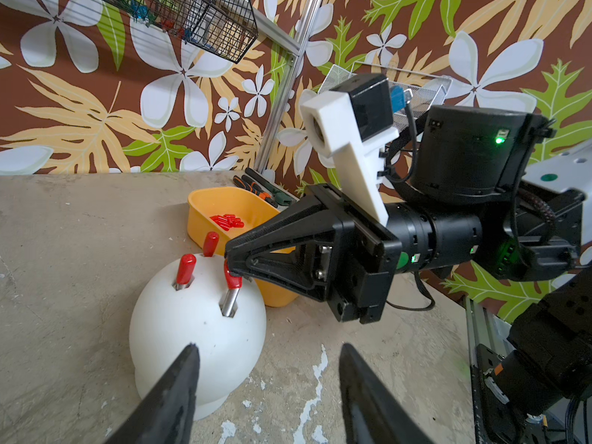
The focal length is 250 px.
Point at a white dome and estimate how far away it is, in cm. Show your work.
Location: (195, 330)
Endpoints: (150, 280), (236, 387)
Span in pixels = √((236 − 150)² + (387 − 280)²) = 137 px
Real span ≈ 10.2 cm
Distance = focal length × real span ÷ span in pixels = 250 × 10.2 ÷ 137 = 18.6 cm
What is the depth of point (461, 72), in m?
0.58
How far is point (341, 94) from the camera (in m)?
0.14
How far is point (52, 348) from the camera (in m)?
0.23
